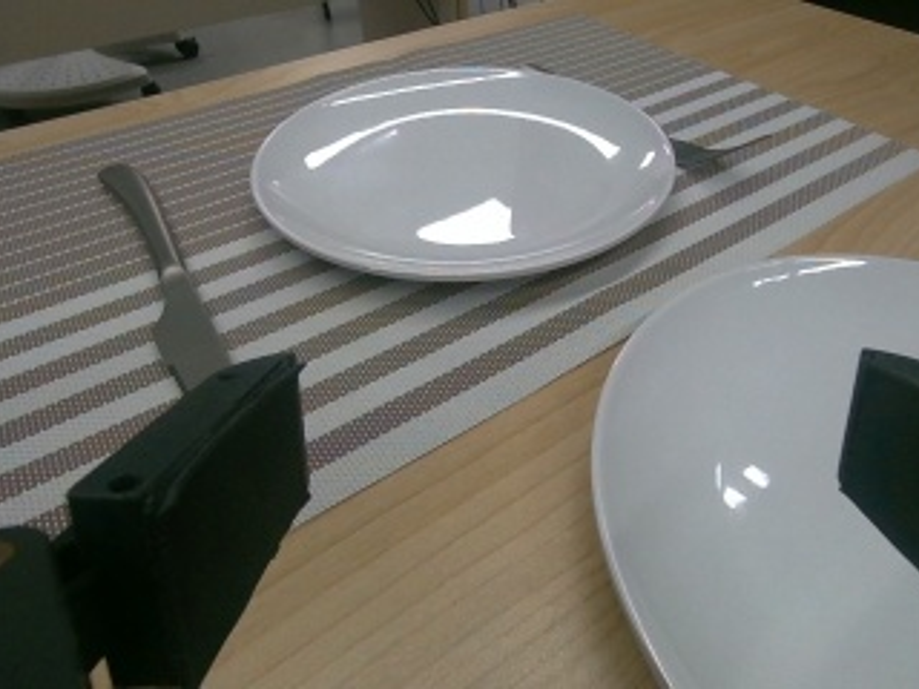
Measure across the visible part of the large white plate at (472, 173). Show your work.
True size: about 19.2 cm
Edges: (254, 175), (673, 175)
Size in the image = 673 - 254 = 419 px
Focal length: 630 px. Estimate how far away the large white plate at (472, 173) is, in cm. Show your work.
Depth = focal length * true size / size in the image = 630 * 19.2 / 419 = 28.9 cm
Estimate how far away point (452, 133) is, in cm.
34.2
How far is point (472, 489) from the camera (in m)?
0.189
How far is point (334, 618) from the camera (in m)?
0.162
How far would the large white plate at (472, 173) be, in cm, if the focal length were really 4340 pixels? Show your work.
Depth = focal length * true size / size in the image = 4340 * 19.2 / 419 = 198.9 cm
